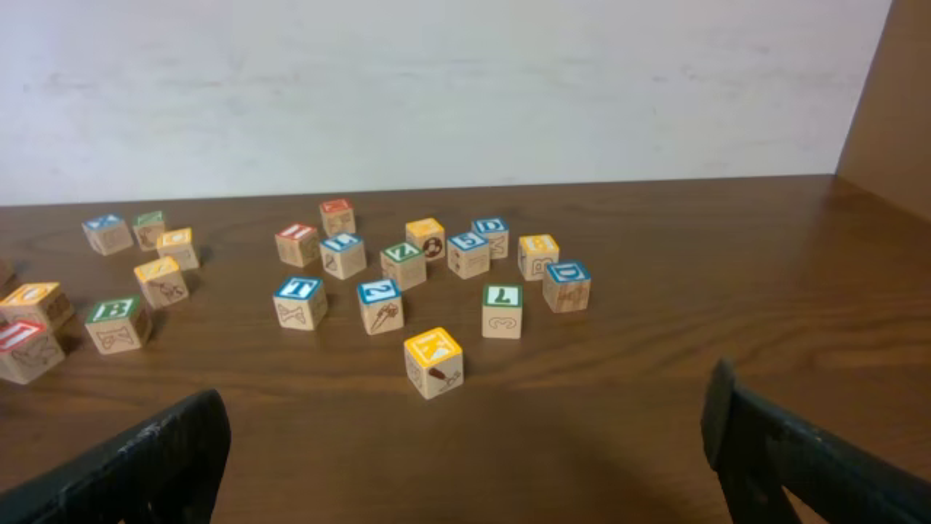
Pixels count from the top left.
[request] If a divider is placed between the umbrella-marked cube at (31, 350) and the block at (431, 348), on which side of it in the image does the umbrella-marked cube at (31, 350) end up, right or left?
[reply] left
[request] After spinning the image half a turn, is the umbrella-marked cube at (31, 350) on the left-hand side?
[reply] no
